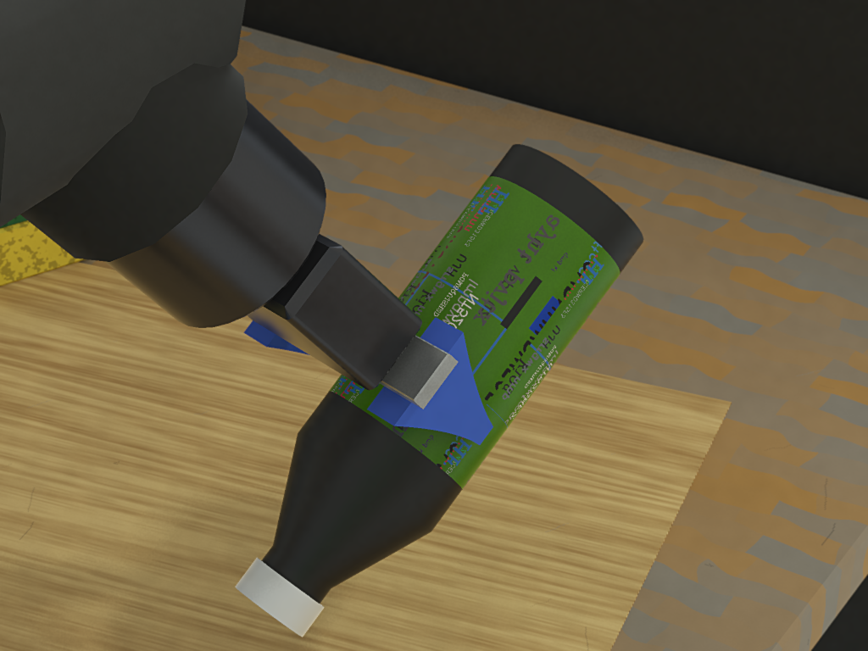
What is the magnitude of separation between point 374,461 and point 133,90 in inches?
7.23

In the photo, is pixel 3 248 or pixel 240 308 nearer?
pixel 240 308

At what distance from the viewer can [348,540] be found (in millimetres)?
734

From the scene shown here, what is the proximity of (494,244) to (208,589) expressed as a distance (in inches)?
7.88

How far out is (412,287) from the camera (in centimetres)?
75.3

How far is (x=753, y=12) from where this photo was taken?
1.12m

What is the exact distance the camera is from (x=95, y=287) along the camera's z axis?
40.90 inches

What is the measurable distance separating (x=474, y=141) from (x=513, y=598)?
0.40 m

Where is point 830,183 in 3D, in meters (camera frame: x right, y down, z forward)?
(0.216, -0.077, 1.144)

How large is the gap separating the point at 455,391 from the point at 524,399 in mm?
53

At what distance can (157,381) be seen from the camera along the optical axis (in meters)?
0.97

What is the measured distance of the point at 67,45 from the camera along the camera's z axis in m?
0.57

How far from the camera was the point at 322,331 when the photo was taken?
67.2 centimetres

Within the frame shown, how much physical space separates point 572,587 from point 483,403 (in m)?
0.14

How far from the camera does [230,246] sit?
647mm

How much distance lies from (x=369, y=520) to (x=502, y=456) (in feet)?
0.64

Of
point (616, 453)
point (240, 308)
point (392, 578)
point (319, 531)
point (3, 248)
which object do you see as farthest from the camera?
point (3, 248)

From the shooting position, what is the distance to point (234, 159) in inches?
25.18

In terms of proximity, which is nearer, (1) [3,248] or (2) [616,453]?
(2) [616,453]

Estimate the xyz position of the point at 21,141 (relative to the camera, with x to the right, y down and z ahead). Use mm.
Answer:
(-110, -49, 559)

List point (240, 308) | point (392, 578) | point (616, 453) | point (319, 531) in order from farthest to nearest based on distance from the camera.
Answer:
point (616, 453)
point (392, 578)
point (319, 531)
point (240, 308)

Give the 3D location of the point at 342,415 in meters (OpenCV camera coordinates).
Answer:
(-0.032, 0.032, 0.736)

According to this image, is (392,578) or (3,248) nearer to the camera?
(392,578)
